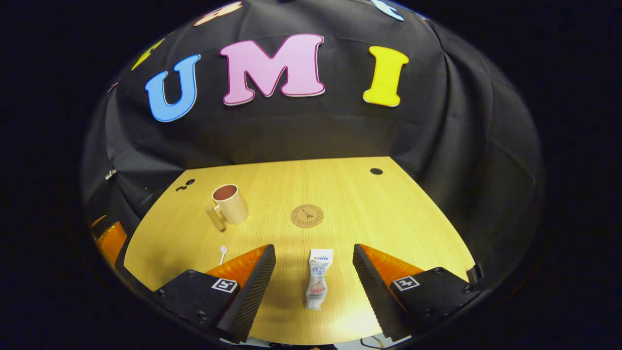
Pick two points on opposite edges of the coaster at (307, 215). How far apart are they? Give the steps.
Physical size ≈ 9.2 cm
Edges: (290, 216), (323, 216)
Apparent size = 323 - 290 = 33 px
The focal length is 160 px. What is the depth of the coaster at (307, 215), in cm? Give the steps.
Distance = focal length * physical size / apparent size = 160 * 9.2 / 33 = 44.6 cm
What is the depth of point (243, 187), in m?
0.549
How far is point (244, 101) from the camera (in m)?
0.456
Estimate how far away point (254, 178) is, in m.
0.600
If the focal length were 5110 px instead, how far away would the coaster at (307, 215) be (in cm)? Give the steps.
Distance = focal length * physical size / apparent size = 5110 * 9.2 / 33 = 1424.6 cm
